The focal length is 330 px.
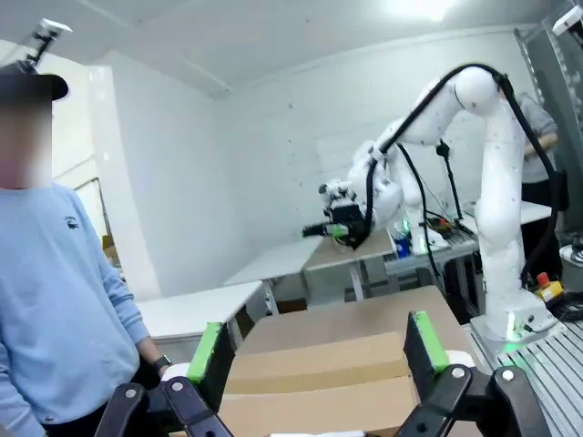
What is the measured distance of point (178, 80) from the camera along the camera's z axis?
2.330 metres

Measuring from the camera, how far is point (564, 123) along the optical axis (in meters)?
2.174

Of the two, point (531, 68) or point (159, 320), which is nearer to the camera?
point (159, 320)

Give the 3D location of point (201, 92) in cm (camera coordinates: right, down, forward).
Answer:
(-87.3, -129.2, 270.6)

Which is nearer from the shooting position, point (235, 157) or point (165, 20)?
point (165, 20)

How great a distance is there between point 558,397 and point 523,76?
10.369ft

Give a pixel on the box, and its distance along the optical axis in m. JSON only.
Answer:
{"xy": [338, 365], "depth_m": 0.493}

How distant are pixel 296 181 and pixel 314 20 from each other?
1.440 metres

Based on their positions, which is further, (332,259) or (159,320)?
(332,259)

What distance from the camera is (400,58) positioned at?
8.505ft

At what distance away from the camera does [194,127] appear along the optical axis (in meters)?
2.474

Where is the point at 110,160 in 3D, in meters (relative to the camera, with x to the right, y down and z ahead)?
(-1.066, -0.423, 1.633)

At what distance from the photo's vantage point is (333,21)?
2076mm

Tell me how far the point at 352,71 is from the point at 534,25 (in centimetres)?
203.3

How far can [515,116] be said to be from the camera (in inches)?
21.61

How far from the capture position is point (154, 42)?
1730 millimetres

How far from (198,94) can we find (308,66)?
1.028 m

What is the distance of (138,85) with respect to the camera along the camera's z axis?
5.984 ft
